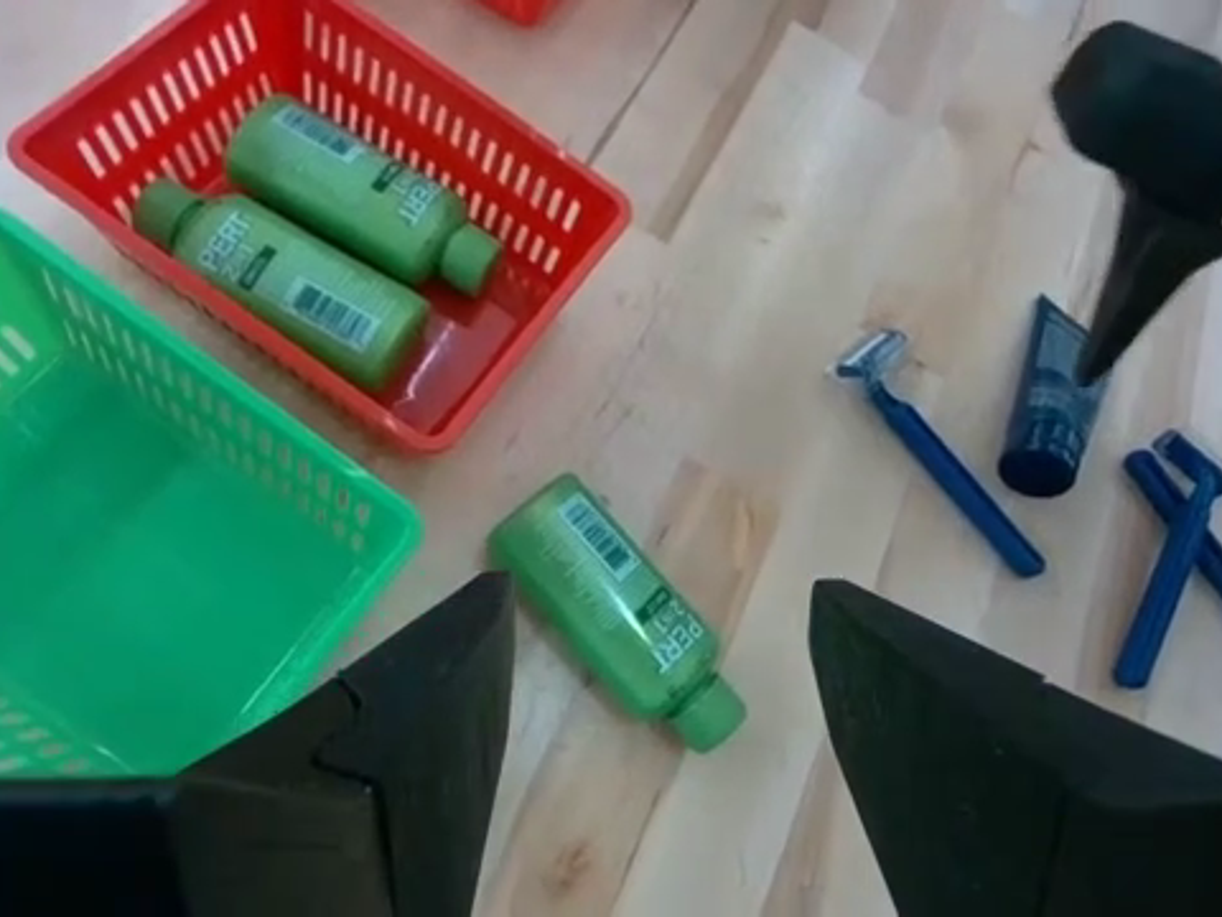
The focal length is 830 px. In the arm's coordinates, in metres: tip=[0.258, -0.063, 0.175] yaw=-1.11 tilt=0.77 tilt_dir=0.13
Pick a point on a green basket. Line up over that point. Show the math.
Green basket: at (87, 556)
Going straight down, the gripper lands at: (467, 711)
Offset right in the image ≈ -0.116 m
Offset up in the image ≈ 0.044 m
Image right, in the arm's axes = (cos(yaw), sin(yaw)) = (cos(-1.11), sin(-1.11)) = (0.445, -0.896)
Image up, in the arm's axes = (-sin(yaw), cos(yaw)) = (0.896, 0.445)
Move = offset right * image right + offset up * image up = -0.116 * (0.445, -0.896) + 0.044 * (0.896, 0.445) = (-0.012, 0.124) m
New position = tip + move = (0.258, -0.063) + (-0.012, 0.124) = (0.246, 0.061) m
Length of the move = sqrt((-0.012)^2 + 0.124^2) = 0.125 m
Lined up before the move (within 0.02 m)? 0.125 >= 0.02, so no
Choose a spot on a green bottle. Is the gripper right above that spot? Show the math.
Green bottle: at (591, 584)
Going straight down, the gripper lands at: (467, 711)
Offset right in the image ≈ 0.034 m
Offset up in the image ≈ 0.038 m
Image right, in the arm's axes = (cos(yaw), sin(yaw)) = (cos(-1.11), sin(-1.11)) = (0.445, -0.896)
Image up, in the arm's axes = (-sin(yaw), cos(yaw)) = (0.896, 0.445)
Move = offset right * image right + offset up * image up = 0.034 * (0.445, -0.896) + 0.038 * (0.896, 0.445) = (0.049, -0.014) m
New position = tip + move = (0.258, -0.063) + (0.049, -0.014) = (0.307, -0.077) m
Length of the move = sqrt(0.049^2 + (-0.014)^2) = 0.051 m
Lined up (within 0.02 m)? 0.051 >= 0.02, so no
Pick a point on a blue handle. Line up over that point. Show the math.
Blue handle: at (930, 454)
Going straight down, the gripper lands at: (467, 711)
Offset right in the image ≈ 0.178 m
Offset up in the image ≈ 0.100 m
Image right, in the arm's axes = (cos(yaw), sin(yaw)) = (cos(-1.11), sin(-1.11)) = (0.445, -0.896)
Image up, in the arm's axes = (-sin(yaw), cos(yaw)) = (0.896, 0.445)
Move = offset right * image right + offset up * image up = 0.178 * (0.445, -0.896) + 0.100 * (0.896, 0.445) = (0.169, -0.115) m
New position = tip + move = (0.258, -0.063) + (0.169, -0.115) = (0.427, -0.178) m
Length of the move = sqrt(0.169^2 + (-0.115)^2) = 0.204 m
Lined up before the move (within 0.02 m)? 0.204 >= 0.02, so no
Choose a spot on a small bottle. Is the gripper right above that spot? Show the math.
Small bottle: at (347, 314)
Going straight down, the gripper lands at: (467, 711)
Offset right in the image ≈ -0.047 m
Offset up in the image ≈ 0.121 m
Image right, in the arm's axes = (cos(yaw), sin(yaw)) = (cos(-1.11), sin(-1.11)) = (0.445, -0.896)
Image up, in the arm's axes = (-sin(yaw), cos(yaw)) = (0.896, 0.445)
Move = offset right * image right + offset up * image up = -0.047 * (0.445, -0.896) + 0.121 * (0.896, 0.445) = (0.088, 0.096) m
New position = tip + move = (0.258, -0.063) + (0.088, 0.096) = (0.346, 0.033) m
Length of the move = sqrt(0.088^2 + 0.096^2) = 0.130 m
Lined up (within 0.02 m)? 0.130 >= 0.02, so no
